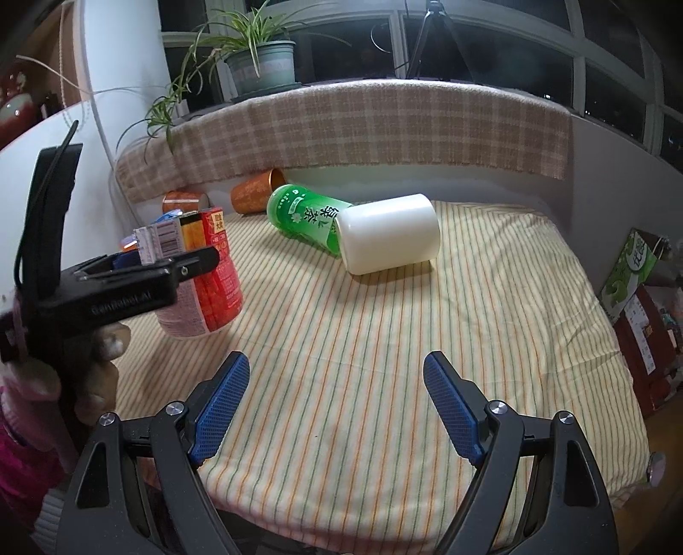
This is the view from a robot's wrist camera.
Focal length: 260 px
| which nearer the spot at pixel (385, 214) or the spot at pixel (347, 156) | the spot at pixel (385, 214) |
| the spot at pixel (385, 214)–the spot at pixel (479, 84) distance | 107.5 centimetres |
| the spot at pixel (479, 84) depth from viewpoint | 74.2 centimetres |
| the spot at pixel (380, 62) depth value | 77.9 centimetres |
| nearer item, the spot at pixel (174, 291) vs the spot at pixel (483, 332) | the spot at pixel (174, 291) |
